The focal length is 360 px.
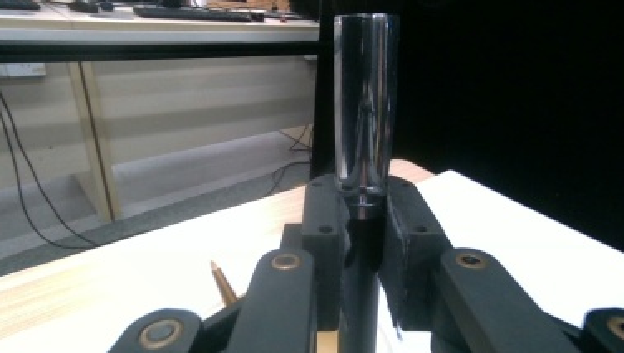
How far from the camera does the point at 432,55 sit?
114.6 cm

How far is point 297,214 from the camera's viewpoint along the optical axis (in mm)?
458

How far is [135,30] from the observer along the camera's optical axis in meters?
1.158

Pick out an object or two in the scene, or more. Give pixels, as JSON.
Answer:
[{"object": "pen", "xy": [365, 108]}]

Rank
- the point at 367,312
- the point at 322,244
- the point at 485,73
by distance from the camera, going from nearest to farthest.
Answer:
1. the point at 322,244
2. the point at 367,312
3. the point at 485,73

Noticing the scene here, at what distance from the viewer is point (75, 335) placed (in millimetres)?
261

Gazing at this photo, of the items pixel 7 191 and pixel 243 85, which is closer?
pixel 7 191

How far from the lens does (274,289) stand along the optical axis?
0.203ft

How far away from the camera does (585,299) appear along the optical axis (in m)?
0.342

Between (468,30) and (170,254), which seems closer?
(170,254)

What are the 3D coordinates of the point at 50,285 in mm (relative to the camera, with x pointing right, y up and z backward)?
(-232, -97, -323)

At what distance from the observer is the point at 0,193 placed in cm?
118.9

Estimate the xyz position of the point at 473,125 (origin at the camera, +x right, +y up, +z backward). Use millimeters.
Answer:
(483, 153, -1059)

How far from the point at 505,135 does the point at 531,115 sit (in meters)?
0.090

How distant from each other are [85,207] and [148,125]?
41.0cm

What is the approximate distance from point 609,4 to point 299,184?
4.731 feet

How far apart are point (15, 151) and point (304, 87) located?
3.827ft

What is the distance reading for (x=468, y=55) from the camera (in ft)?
3.383
